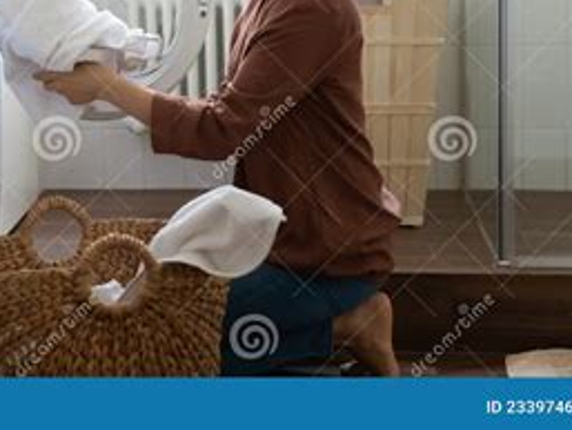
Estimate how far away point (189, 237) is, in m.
1.992
